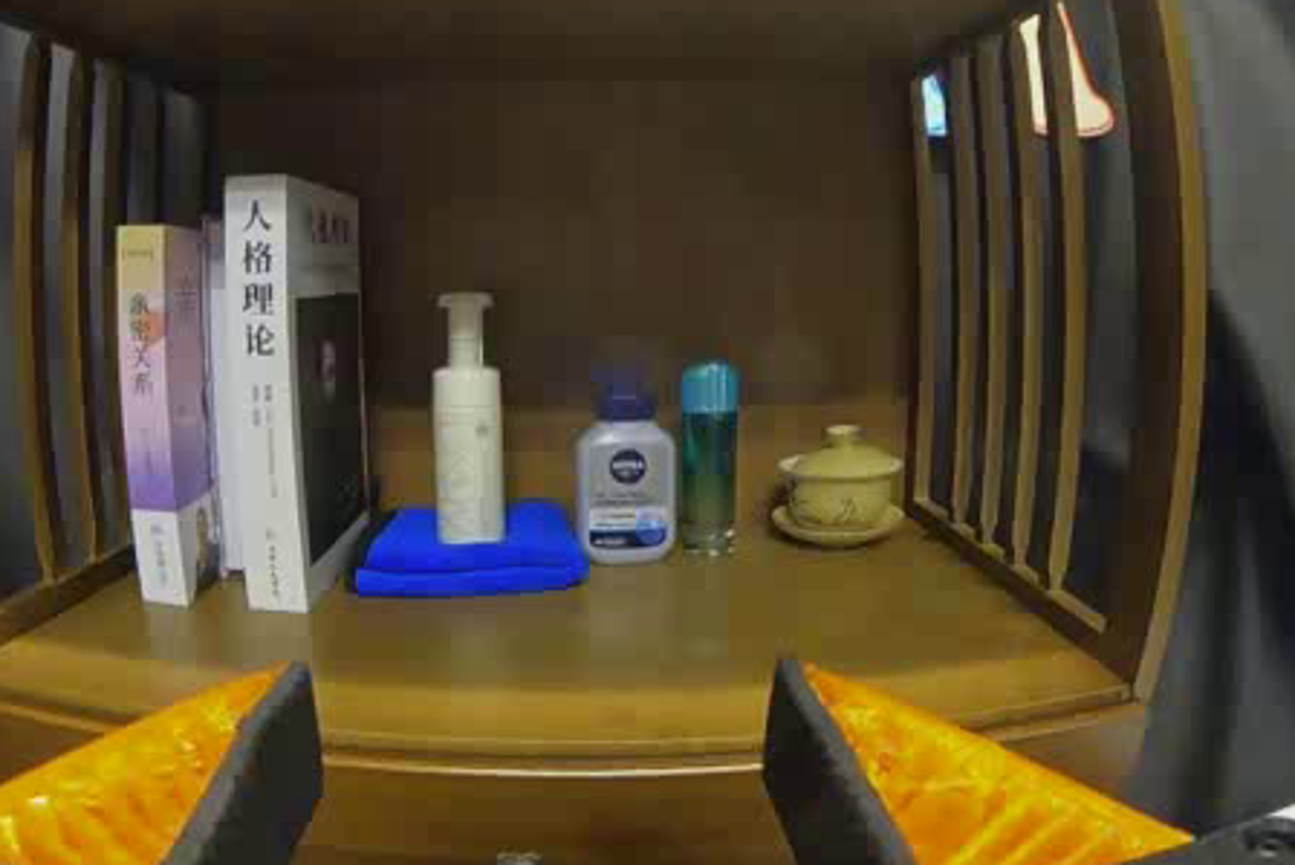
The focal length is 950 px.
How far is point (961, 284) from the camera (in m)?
0.565
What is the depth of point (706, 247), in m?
0.668
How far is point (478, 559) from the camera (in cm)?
51.5
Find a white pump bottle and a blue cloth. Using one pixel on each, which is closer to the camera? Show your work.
White pump bottle: pixel (461, 386), depth ≈ 57.1 cm
Blue cloth: pixel (420, 565), depth ≈ 50.8 cm
Depths: 50.8 < 57.1
Closer: blue cloth
